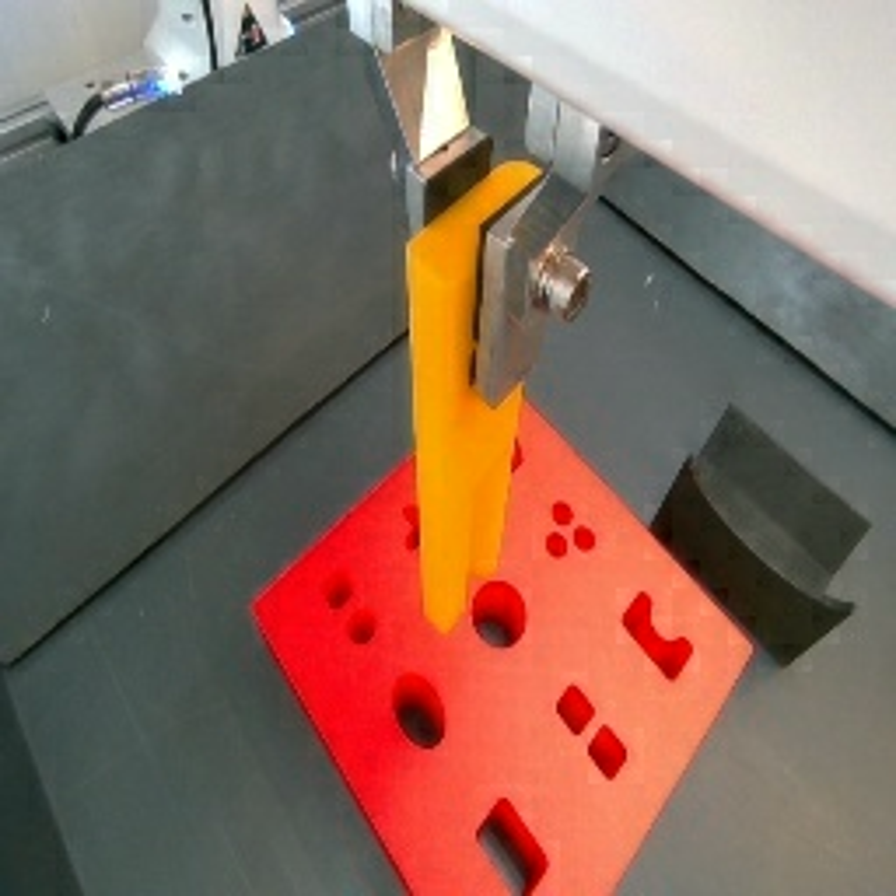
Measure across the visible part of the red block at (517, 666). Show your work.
Physical size ≈ 22.7 cm
Endpoints: (364, 807), (653, 543)
Size in pixels = √((653 - 364)² + (807 - 543)²) = 391 px
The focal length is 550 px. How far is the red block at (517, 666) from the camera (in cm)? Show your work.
Depth = focal length × physical size / size in pixels = 550 × 22.7 / 391 = 31.9 cm
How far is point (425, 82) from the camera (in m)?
0.12
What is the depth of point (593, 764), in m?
0.31
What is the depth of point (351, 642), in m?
0.34
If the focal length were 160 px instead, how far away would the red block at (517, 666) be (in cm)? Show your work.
Depth = focal length × physical size / size in pixels = 160 × 22.7 / 391 = 9.3 cm
